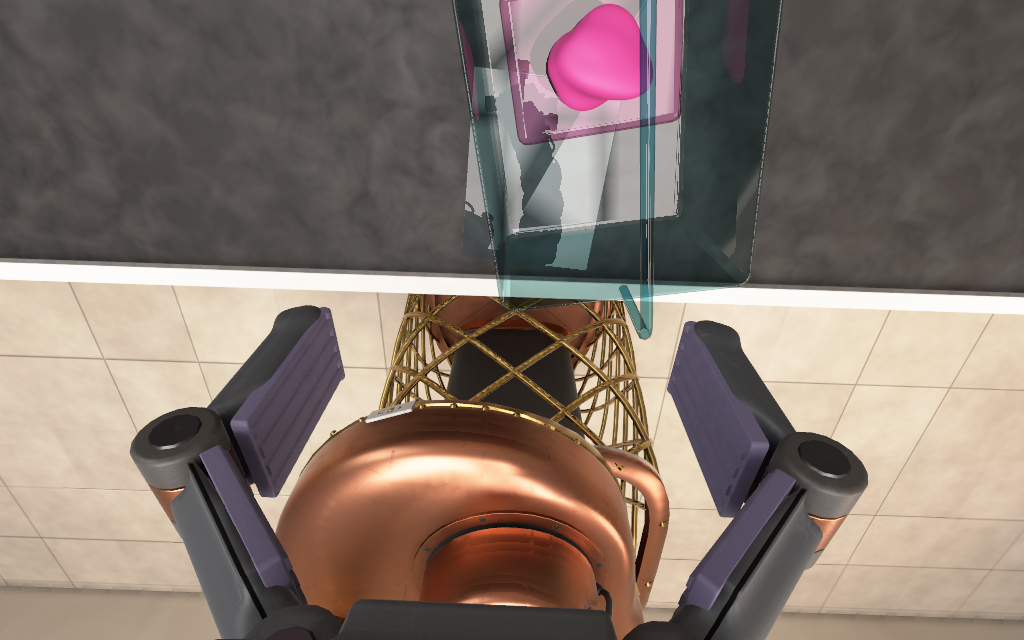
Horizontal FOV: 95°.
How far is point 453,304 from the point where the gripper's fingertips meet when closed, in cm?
104.9

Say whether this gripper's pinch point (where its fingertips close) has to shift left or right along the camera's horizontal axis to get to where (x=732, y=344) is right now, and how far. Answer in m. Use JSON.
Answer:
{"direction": "right", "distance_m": 0.057}

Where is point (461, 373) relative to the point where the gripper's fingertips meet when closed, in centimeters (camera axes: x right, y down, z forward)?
(-10.6, 10.6, 87.8)

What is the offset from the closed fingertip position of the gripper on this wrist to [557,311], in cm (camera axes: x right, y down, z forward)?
(11.5, -2.9, 104.3)

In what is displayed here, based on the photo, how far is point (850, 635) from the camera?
2.030 metres

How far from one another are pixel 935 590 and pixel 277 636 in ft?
9.526

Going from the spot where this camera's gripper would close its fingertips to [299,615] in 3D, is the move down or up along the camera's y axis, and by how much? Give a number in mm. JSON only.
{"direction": "down", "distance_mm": 32}

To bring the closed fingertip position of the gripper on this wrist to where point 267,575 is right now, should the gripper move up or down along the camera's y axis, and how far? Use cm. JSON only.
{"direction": "down", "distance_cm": 3.0}

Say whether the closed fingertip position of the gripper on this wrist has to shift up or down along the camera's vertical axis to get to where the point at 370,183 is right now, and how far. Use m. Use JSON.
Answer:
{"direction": "up", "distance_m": 0.158}

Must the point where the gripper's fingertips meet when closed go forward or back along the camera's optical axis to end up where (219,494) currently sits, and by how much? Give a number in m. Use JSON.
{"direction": "back", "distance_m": 0.056}

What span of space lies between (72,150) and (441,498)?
1.775 ft

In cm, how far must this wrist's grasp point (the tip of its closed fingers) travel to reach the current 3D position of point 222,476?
7.5

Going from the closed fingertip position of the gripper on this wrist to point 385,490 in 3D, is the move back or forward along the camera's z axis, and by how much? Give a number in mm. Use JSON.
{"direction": "forward", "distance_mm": 263}

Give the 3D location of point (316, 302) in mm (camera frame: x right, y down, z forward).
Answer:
(-578, -52, 1403)

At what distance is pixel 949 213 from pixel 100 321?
197.2 centimetres

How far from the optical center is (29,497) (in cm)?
182.8

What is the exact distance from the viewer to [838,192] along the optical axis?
51.8 cm

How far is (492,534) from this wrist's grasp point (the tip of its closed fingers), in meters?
0.311

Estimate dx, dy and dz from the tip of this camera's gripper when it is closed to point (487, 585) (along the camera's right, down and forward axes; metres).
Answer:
(-0.017, 0.193, 0.223)

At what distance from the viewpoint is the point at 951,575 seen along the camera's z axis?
196.9cm
